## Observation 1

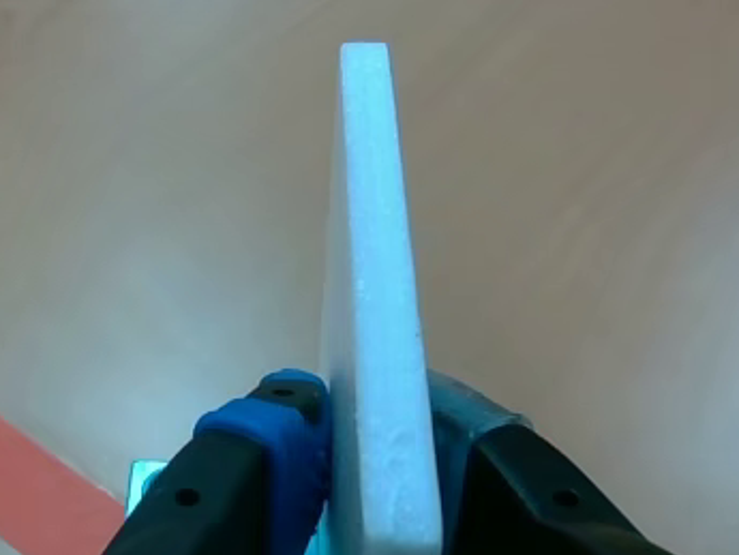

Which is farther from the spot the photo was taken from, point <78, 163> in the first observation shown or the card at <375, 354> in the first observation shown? point <78, 163> in the first observation shown
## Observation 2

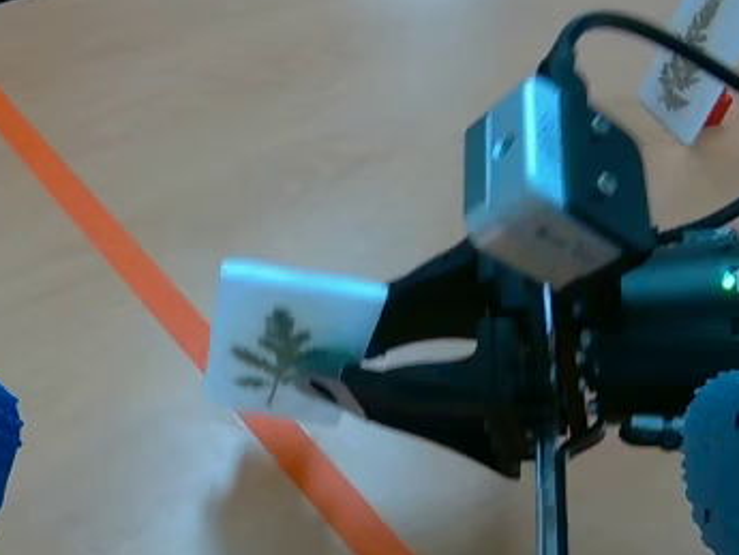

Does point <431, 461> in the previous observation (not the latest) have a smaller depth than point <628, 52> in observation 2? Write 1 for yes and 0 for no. 1
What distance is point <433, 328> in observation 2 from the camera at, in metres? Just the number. 0.313
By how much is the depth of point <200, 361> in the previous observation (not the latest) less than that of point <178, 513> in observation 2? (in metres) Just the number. 0.150
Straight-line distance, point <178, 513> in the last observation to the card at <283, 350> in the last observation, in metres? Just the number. 0.094
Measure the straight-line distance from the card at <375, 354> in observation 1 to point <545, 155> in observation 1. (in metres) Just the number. 0.175
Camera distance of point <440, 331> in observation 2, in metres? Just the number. 0.314
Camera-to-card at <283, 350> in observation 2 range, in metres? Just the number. 0.311
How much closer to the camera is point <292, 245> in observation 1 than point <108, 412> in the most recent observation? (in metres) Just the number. 0.154
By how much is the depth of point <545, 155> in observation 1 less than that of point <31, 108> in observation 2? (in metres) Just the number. 0.277
